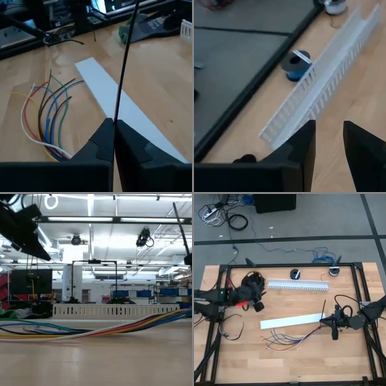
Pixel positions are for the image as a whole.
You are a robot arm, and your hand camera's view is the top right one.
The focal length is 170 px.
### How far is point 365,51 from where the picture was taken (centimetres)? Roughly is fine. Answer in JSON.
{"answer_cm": 37}

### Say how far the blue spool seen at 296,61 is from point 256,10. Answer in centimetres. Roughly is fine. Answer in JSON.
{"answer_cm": 281}

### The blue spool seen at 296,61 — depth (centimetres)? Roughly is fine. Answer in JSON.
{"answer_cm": 39}

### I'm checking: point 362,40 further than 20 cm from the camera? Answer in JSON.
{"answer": true}

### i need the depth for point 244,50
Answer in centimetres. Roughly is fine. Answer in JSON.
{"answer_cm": 227}

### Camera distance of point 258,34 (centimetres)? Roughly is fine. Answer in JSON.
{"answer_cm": 242}

